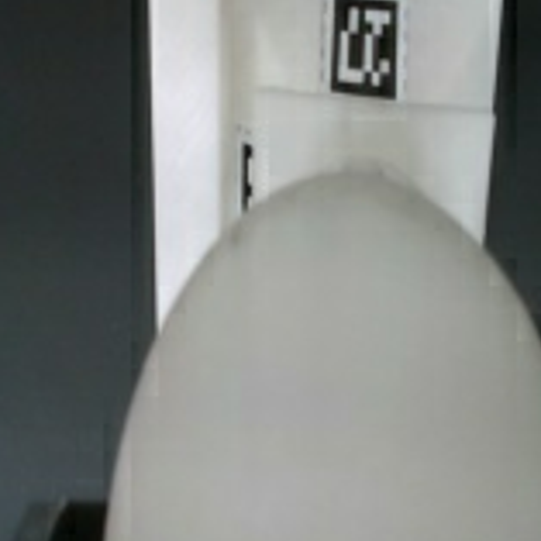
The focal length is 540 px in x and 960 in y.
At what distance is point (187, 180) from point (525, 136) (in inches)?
4.54

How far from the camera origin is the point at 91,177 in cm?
20.6

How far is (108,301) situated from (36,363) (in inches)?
1.36

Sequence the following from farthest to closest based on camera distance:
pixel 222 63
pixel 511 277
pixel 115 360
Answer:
pixel 115 360, pixel 511 277, pixel 222 63

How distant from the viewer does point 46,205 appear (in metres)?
0.210

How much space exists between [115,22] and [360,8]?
0.282 ft

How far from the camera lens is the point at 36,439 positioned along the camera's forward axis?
0.230m

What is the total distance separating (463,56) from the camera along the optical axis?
169 mm

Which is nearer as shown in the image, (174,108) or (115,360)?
(174,108)

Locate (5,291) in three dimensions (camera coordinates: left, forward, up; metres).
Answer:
(0.103, 0.218, -0.004)

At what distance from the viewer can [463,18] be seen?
169 mm

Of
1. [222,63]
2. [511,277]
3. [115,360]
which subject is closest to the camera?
[222,63]

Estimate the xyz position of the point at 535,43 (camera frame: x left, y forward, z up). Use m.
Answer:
(-0.089, 0.178, 0.043)

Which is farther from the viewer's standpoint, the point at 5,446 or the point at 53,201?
the point at 5,446

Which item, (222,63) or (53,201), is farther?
(53,201)

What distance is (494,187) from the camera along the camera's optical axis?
188 mm

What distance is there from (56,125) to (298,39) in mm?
92

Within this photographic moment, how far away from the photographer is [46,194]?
20.9 centimetres

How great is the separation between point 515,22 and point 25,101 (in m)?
0.173

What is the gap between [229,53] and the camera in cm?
17.4

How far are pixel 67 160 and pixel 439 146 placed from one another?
0.437 feet

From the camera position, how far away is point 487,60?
0.561 feet

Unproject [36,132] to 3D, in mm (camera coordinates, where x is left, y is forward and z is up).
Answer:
(86, 205, 28)
